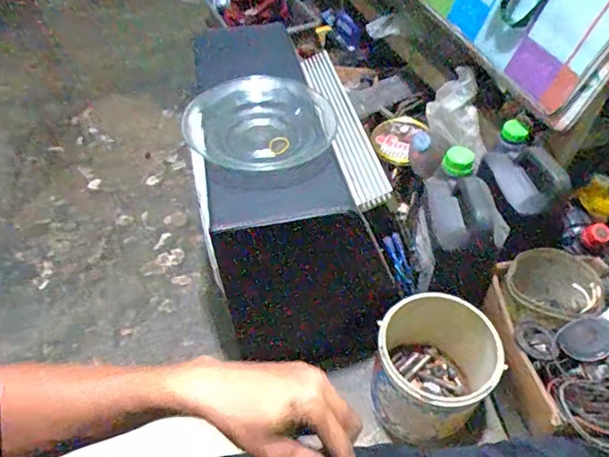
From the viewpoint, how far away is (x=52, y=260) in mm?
1036

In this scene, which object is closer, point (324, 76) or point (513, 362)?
point (513, 362)

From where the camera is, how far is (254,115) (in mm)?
686

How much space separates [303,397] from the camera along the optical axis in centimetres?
32.7

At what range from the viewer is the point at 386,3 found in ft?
3.824

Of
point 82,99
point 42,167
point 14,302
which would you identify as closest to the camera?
point 14,302

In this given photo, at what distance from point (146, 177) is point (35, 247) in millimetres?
305

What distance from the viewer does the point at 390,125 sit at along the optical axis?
41.92 inches

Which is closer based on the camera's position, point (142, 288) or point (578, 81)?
point (578, 81)

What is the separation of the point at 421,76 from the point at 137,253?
82.2 cm

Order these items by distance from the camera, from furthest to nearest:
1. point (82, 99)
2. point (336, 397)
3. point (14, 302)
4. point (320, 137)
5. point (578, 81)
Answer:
point (82, 99) → point (14, 302) → point (578, 81) → point (320, 137) → point (336, 397)

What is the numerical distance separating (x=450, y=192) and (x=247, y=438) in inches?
22.50

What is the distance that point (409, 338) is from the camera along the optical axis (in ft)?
2.793

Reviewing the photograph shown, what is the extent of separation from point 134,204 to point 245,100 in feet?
1.945

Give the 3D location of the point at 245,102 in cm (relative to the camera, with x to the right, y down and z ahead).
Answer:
(-9.0, -19.2, 69.7)

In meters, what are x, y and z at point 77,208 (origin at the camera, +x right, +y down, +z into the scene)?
(-0.572, -0.051, 1.177)

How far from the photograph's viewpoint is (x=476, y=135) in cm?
92.3

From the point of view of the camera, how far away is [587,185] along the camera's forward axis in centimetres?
86.8

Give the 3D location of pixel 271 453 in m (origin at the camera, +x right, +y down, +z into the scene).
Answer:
(-0.024, 0.162, 0.328)

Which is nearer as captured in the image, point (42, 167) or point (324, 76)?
point (324, 76)

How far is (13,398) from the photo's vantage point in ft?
1.212

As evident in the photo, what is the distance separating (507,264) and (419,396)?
278 millimetres
